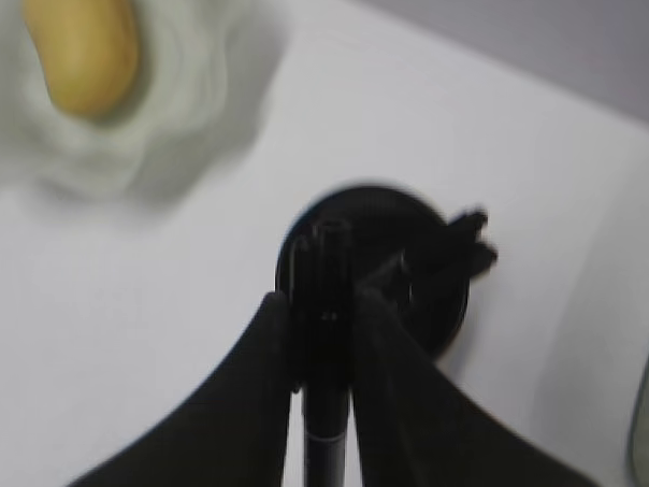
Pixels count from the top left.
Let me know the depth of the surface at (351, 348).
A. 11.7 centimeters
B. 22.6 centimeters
A
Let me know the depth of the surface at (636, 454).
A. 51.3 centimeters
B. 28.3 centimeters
B
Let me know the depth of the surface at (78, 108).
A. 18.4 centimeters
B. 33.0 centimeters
B
